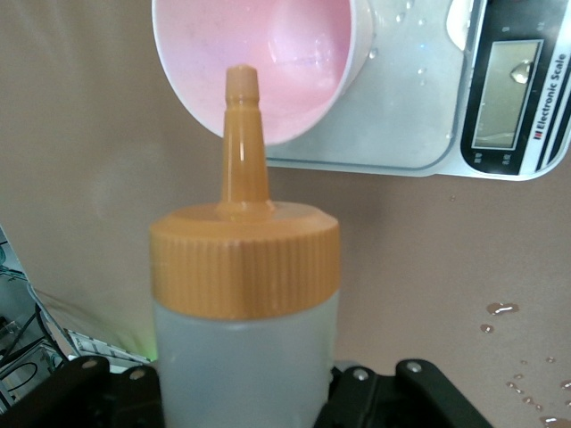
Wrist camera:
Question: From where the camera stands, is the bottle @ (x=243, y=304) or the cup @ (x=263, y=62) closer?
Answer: The bottle, I think.

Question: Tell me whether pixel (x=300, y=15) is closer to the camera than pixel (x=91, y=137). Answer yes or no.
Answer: yes

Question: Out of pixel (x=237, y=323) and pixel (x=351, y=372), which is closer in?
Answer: Looks like pixel (x=237, y=323).

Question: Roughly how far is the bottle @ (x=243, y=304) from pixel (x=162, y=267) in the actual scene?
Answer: Just about 2.1cm.

